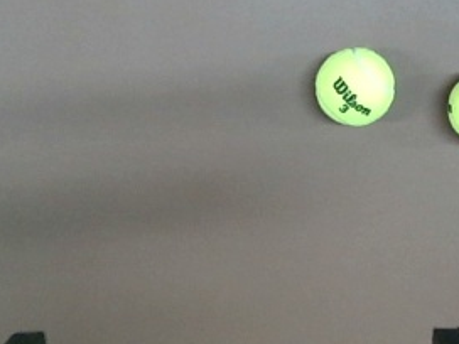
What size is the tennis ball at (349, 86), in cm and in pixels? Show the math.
Physical span ≈ 6.5 cm
Opposite edges: (316, 86), (394, 86)
Apparent span = 394 − 316 = 78 px
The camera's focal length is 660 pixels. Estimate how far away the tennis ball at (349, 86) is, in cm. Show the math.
Distance from the camera = focal length × physical span / apparent span = 660 × 6.5 / 78 = 55.0 cm
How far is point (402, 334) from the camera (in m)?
0.634
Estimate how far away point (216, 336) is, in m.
0.635
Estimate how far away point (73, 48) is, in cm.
59.4
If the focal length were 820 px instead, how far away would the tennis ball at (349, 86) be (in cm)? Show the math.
Distance from the camera = focal length × physical span / apparent span = 820 × 6.5 / 78 = 68.3 cm
